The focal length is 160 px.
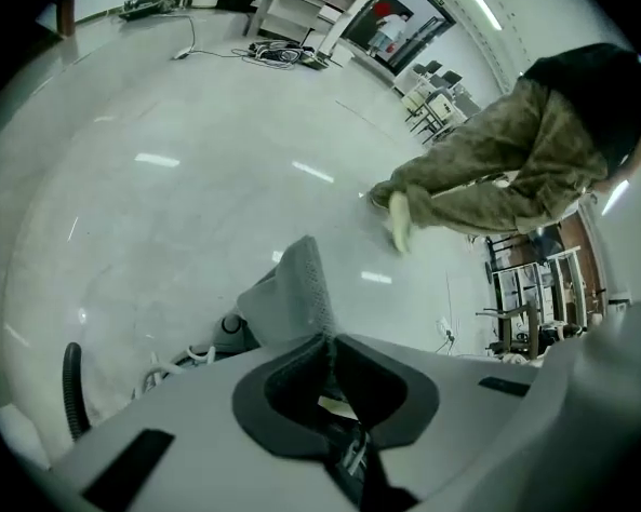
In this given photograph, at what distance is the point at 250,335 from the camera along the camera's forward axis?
0.330 meters

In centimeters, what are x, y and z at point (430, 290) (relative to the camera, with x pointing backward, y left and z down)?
(-87.8, -67.5, 20.9)

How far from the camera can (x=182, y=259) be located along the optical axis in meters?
0.359

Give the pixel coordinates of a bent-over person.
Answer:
(496, 179)

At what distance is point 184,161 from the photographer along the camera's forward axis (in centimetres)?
41.5

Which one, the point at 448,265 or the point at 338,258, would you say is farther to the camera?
the point at 448,265

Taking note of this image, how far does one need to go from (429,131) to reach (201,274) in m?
3.934

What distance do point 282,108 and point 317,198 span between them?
61.5 centimetres

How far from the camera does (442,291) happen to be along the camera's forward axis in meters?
0.965

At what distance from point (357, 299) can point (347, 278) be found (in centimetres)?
8.9

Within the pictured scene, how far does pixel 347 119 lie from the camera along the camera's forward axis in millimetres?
1005

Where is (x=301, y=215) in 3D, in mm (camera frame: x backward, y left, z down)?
(-573, 70, -145)

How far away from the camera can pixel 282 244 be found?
510 millimetres

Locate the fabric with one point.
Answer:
[293, 290]

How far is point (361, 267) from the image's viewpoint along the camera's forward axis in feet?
2.106

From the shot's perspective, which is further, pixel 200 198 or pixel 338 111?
pixel 338 111

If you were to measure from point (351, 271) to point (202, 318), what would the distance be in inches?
19.75

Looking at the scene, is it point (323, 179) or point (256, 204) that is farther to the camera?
point (323, 179)

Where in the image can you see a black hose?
(71, 390)

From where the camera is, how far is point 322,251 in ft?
1.879
